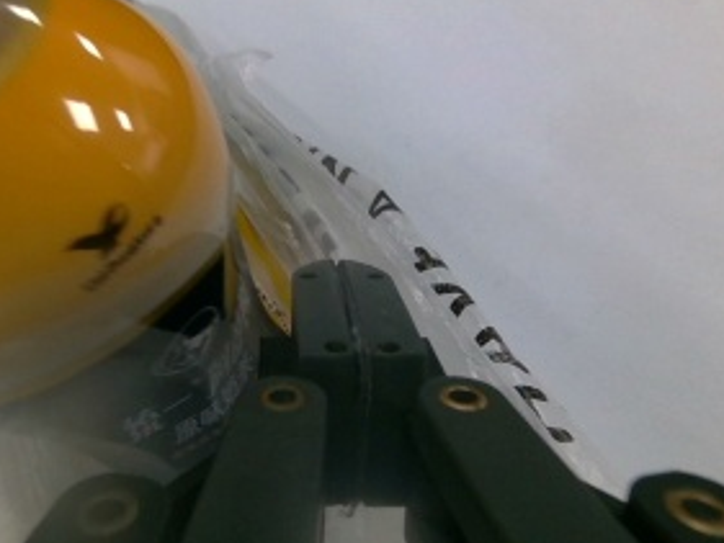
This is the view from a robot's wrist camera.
Query: Range to point [439, 428]? No need to be exact.
Result: Roughly 67 mm
Query: Farther one, point [627, 19] or point [392, 459]?
Result: Point [627, 19]
Query: Would you say point [467, 420] or point [660, 322] is farther from the camera?
Result: Point [660, 322]
Query: Where along the depth axis is point [704, 415], counting from the camera? No need to be exact.
Result: Roughly 168 mm
Query: How far away from the viewer does point [444, 160] sit? No need to be exact.
Result: Roughly 219 mm
